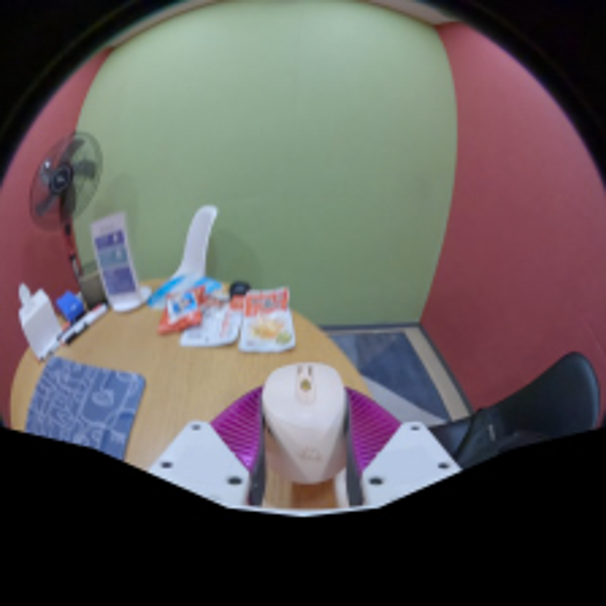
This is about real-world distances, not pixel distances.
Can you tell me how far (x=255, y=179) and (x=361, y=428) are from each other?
44.65 inches

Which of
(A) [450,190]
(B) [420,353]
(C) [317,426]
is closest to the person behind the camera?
(C) [317,426]

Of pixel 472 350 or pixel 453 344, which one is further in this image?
pixel 453 344

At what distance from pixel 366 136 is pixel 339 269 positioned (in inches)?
29.16

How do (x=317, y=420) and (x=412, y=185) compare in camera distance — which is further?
(x=412, y=185)

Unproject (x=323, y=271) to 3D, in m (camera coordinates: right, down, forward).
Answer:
(0.110, -0.168, 1.300)

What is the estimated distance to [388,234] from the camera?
1.208 metres

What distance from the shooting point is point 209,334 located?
357 mm

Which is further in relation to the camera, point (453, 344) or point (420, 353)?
point (420, 353)

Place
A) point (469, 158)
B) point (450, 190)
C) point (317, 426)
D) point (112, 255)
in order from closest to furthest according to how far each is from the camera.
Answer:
point (317, 426), point (112, 255), point (469, 158), point (450, 190)

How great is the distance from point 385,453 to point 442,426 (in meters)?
0.620

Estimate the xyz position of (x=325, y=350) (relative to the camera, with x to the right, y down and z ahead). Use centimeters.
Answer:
(3.4, 7.3, 35.3)

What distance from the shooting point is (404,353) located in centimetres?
140.1

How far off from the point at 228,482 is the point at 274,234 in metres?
1.178

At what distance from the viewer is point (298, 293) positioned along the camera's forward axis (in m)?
1.360

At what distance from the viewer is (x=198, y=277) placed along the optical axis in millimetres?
533

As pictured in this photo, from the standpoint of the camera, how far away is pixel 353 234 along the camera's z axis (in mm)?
1195

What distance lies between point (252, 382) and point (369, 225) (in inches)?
43.35

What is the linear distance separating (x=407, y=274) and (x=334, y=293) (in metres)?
0.475

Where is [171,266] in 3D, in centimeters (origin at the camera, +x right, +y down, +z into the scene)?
(-74.3, -20.2, 118.2)

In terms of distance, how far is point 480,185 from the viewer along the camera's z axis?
2.750ft

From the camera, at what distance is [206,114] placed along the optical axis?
0.778 meters

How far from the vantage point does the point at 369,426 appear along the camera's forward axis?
10.5 cm
